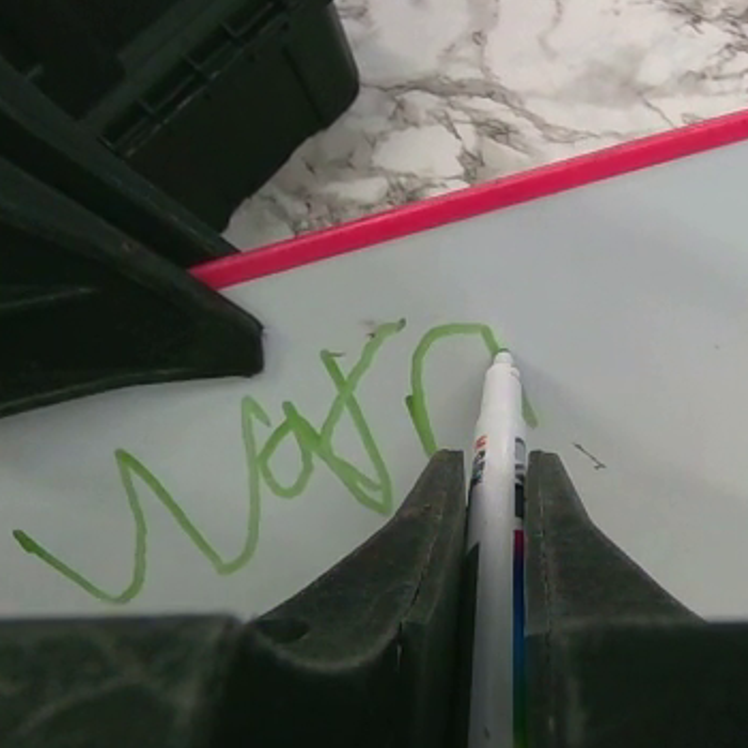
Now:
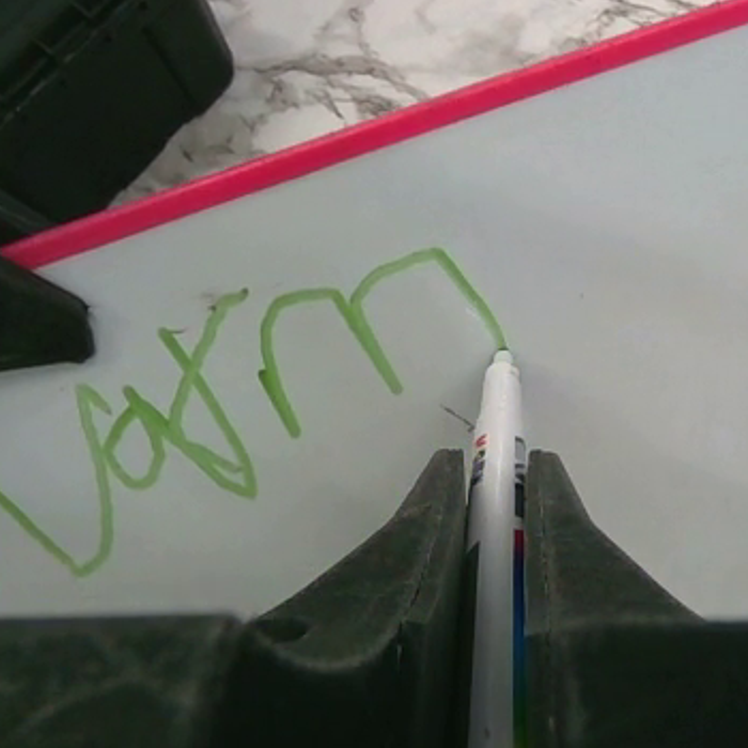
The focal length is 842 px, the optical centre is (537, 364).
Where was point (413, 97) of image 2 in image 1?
[531, 123]
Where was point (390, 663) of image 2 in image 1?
on the gripper
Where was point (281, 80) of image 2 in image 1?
[403, 99]
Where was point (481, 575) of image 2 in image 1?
on the gripper
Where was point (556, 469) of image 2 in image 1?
on the gripper
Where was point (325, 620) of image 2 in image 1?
on the gripper
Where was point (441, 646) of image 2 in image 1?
on the gripper
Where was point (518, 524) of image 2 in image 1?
on the gripper
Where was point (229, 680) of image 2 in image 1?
on the gripper
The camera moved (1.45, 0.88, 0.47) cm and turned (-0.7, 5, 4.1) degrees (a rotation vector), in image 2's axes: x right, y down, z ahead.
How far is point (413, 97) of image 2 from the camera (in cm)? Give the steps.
Same point in image 1: (531, 123)
Lens distortion: small
With the camera's turn undone = (531, 123) rotated by (0.7, -5, -4.1) degrees = (439, 114)
Disparity in x = 439 − 413 = 26 px
Pixels from centre = 439 − 537 = -98 px
Depth = (focal length × move right − pixels from centre × move ahead) ÷ disparity = (842 × 1.45 − (-98) × 0.47) ÷ 26 = (1220.9 − (-46.06)) ÷ 26 = 1266.96 ÷ 26 = 48.7 cm
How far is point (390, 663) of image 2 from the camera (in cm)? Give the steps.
Same point in image 1: it moves with the camera, so can't triangulate
Depth ≈ 6.6 cm
